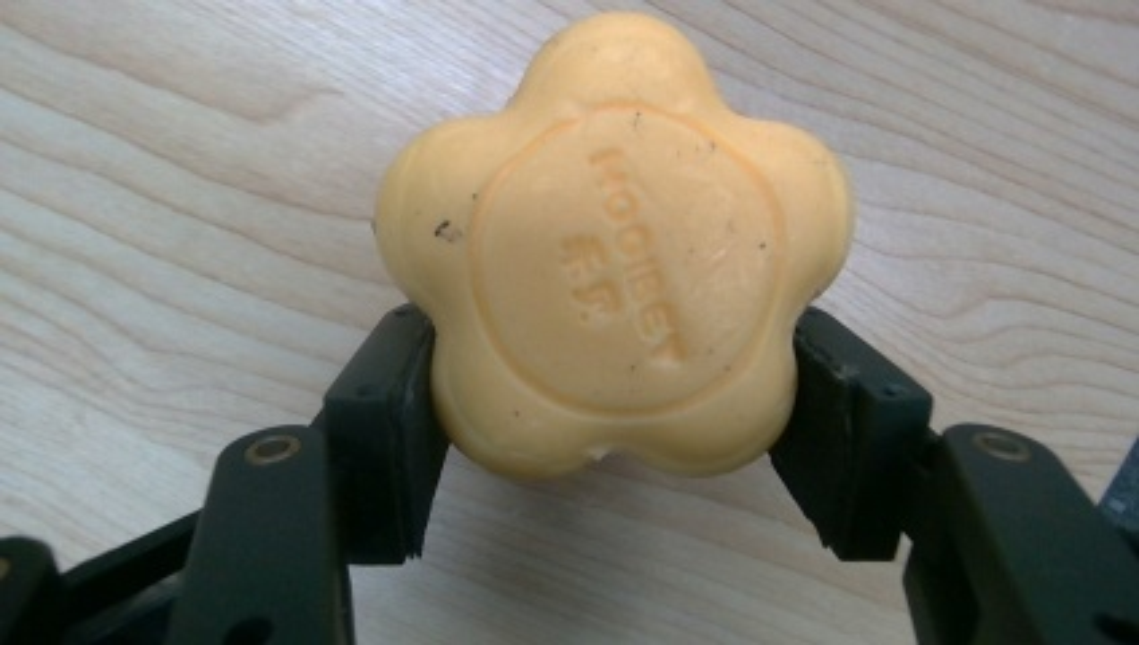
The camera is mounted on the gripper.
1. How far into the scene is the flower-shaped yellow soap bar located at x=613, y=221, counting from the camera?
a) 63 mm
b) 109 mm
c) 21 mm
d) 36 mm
a)
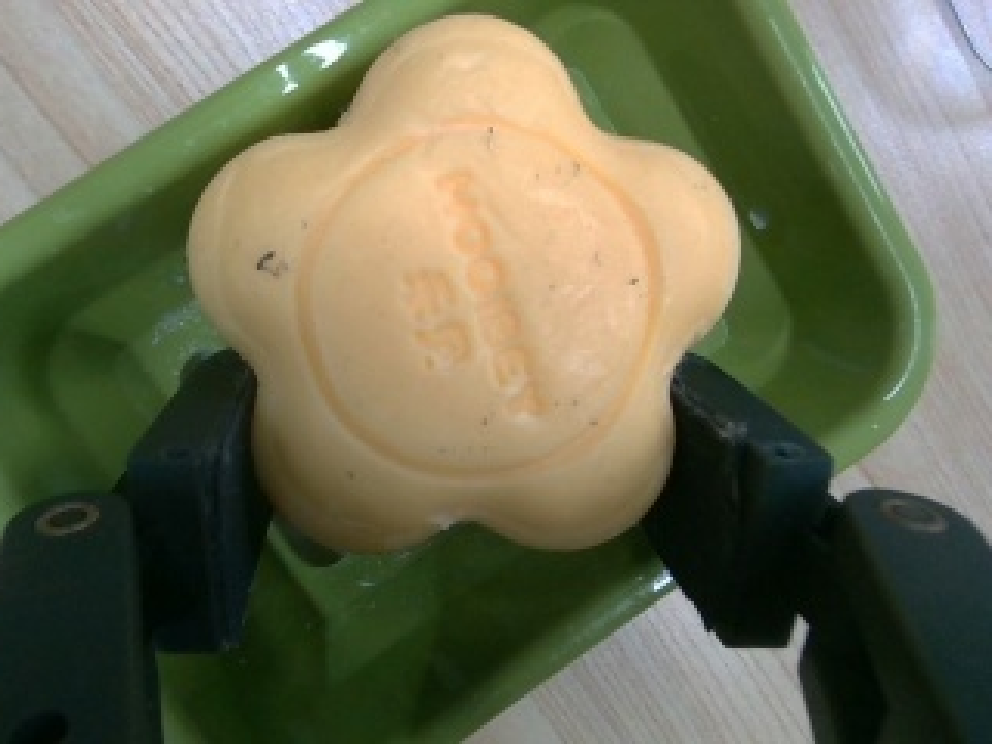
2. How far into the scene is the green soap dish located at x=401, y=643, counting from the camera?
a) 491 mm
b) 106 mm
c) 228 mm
b)
